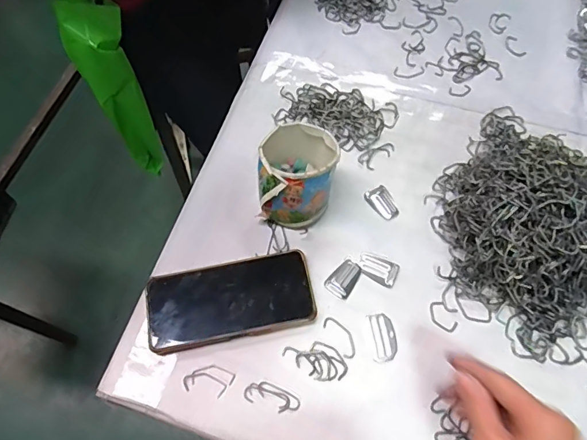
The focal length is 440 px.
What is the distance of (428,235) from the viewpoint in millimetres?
486

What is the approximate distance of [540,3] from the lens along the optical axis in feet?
2.102

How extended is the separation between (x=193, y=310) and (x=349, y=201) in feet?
0.684

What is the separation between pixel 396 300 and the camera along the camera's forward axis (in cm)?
45.9

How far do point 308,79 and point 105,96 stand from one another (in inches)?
14.77

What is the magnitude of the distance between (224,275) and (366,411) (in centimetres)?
19.3

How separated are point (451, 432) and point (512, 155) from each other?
282 mm

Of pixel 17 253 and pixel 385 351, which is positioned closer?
pixel 385 351

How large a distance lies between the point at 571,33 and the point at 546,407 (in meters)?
0.541

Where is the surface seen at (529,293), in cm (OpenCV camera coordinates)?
(22.9, 7.1, 42.8)

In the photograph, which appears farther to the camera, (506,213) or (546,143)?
(546,143)

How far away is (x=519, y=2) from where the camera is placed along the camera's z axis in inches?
25.42

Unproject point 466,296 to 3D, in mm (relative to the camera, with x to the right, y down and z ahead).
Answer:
(179, 79, 456)

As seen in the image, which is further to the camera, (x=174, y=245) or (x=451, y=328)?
(x=174, y=245)

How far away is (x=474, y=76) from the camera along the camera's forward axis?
1.926ft

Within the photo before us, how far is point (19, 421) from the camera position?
1167mm

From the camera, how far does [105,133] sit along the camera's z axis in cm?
149.1

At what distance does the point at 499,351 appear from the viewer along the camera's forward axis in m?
0.434

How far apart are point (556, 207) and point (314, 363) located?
0.908ft

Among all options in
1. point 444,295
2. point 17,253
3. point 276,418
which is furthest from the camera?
point 17,253

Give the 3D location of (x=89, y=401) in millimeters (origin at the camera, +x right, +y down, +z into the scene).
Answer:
(-538, 478, 1163)

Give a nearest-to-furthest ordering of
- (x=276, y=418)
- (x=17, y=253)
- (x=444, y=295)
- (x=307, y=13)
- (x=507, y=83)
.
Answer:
(x=276, y=418)
(x=444, y=295)
(x=507, y=83)
(x=307, y=13)
(x=17, y=253)

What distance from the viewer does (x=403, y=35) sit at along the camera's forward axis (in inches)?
24.56
